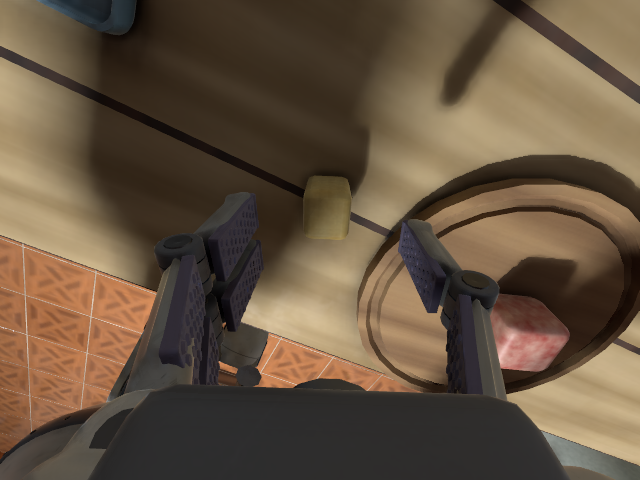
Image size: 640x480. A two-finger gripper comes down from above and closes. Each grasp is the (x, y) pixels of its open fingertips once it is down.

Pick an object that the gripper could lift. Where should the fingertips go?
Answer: [[290, 198], [363, 200]]

